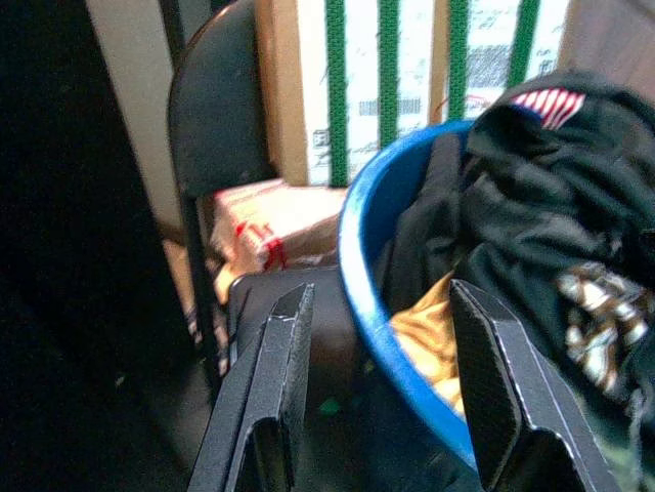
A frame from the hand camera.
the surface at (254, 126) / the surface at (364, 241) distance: 21 cm
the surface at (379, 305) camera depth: 20 cm
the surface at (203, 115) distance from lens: 39 cm
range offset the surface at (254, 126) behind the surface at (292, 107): 8 cm
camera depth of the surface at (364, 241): 24 cm
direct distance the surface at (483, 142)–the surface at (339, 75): 12 cm
